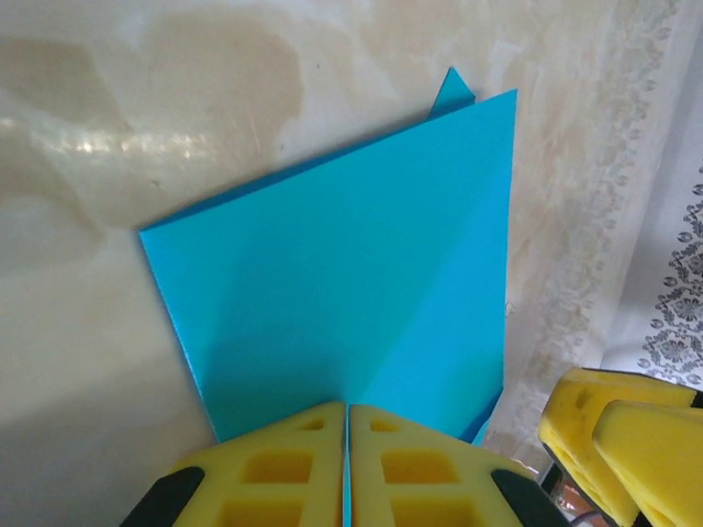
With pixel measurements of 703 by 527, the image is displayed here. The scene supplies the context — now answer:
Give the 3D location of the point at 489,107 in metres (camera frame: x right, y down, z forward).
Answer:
(0.038, -0.041, 0.111)

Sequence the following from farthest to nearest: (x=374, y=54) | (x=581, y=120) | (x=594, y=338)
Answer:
(x=594, y=338) → (x=581, y=120) → (x=374, y=54)

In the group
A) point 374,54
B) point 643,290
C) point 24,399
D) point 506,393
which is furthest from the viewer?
point 643,290

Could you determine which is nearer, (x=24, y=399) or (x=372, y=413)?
(x=24, y=399)

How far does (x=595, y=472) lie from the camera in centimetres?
15.3

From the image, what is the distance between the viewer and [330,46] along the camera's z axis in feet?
0.23

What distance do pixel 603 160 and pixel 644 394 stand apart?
155 mm

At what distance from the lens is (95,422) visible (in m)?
0.06

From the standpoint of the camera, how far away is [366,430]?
7.7 cm

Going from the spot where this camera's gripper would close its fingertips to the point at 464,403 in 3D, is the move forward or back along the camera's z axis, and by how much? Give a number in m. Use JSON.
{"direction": "forward", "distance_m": 0.056}

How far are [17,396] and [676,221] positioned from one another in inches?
26.77

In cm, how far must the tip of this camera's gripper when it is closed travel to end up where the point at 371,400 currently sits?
1.1

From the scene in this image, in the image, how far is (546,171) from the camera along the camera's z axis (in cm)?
17.6

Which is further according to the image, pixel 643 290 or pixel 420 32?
pixel 643 290

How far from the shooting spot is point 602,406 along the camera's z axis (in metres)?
0.15

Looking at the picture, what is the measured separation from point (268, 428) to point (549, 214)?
16.8 centimetres

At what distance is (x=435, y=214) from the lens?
0.10m

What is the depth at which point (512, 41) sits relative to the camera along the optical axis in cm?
12.2

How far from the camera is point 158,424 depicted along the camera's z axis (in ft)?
0.21

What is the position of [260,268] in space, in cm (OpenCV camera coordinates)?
(-1.3, 0.0, 6.8)

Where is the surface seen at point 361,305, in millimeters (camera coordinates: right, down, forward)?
(4, 8, 90)

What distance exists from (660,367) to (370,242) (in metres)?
0.66

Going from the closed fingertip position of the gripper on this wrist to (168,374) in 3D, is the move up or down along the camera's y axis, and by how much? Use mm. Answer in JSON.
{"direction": "up", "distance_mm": 18}

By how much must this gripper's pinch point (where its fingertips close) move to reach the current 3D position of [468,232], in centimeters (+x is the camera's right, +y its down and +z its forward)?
(3.3, -4.4, 2.3)

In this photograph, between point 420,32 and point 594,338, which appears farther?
point 594,338

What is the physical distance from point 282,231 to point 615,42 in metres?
0.23

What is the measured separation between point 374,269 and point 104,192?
0.173 feet
